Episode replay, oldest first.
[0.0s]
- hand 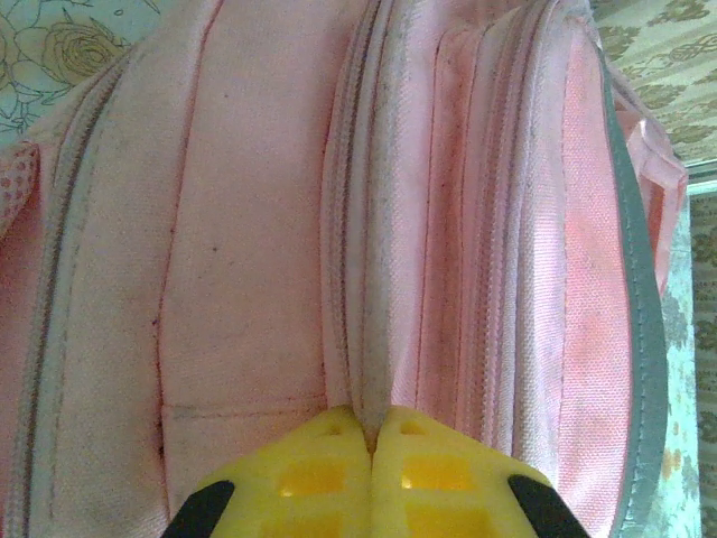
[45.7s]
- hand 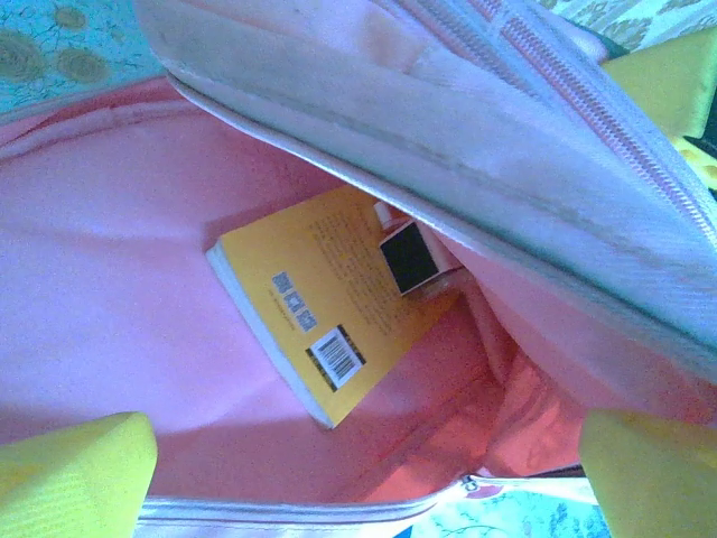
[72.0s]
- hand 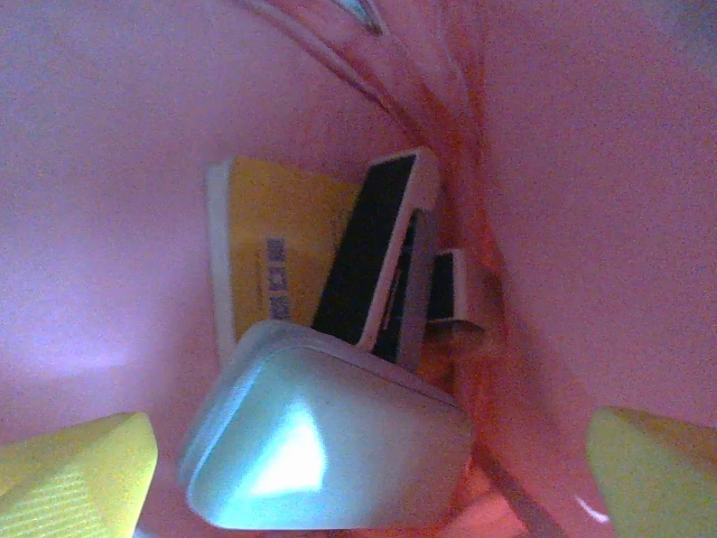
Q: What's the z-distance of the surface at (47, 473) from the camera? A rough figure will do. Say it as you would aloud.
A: Seven centimetres
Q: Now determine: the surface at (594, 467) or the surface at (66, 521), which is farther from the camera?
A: The surface at (594, 467)
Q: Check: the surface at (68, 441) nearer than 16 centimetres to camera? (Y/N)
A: Y
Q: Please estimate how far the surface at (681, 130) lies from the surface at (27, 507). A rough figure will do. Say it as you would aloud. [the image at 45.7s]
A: Nineteen centimetres
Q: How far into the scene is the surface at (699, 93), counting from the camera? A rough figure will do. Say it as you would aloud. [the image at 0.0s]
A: Fifty centimetres
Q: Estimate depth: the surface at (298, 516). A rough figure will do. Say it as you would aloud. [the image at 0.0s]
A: Six centimetres
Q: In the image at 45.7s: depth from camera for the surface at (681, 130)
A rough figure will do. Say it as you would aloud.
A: Fourteen centimetres
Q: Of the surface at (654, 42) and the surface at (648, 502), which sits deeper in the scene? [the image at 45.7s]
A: The surface at (654, 42)
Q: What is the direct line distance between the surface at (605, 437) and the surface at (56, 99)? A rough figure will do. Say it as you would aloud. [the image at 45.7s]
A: Thirty-six centimetres
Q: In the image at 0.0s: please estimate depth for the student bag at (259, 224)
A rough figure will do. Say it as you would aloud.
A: Nine centimetres
